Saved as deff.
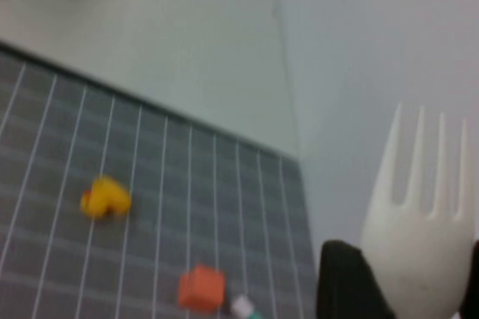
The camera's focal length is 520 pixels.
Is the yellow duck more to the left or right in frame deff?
Left.
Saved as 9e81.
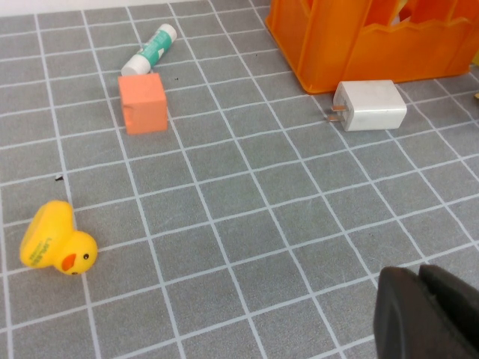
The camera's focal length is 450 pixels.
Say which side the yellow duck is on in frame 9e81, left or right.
Left.
